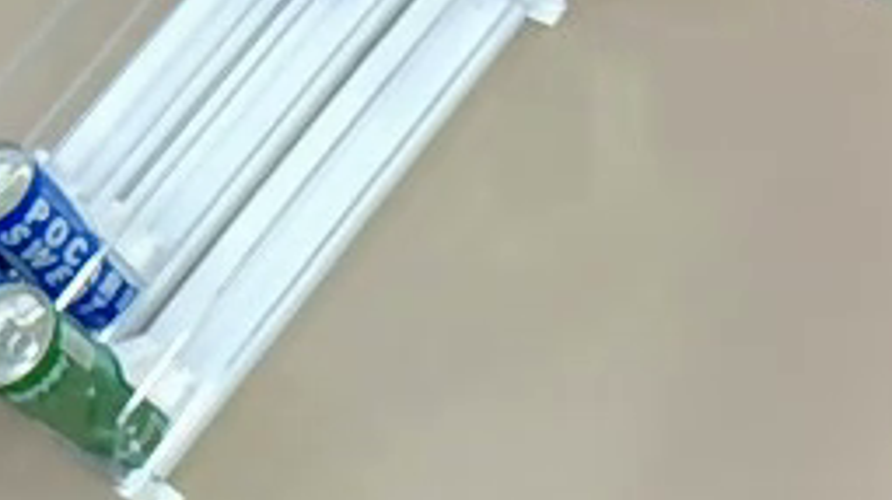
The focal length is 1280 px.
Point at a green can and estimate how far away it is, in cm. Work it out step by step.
Location: (19, 351)
Edges: (38, 418), (92, 336)
Apparent span = sqrt((92 - 38)**2 + (418 - 336)**2) = 98 px
Real span ~ 4.7 cm
Depth = focal length * real span / apparent span = 1280 * 4.7 / 98 = 61.4 cm
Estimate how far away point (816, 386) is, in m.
0.587
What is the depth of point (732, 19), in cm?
67.9
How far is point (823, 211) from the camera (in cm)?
61.8
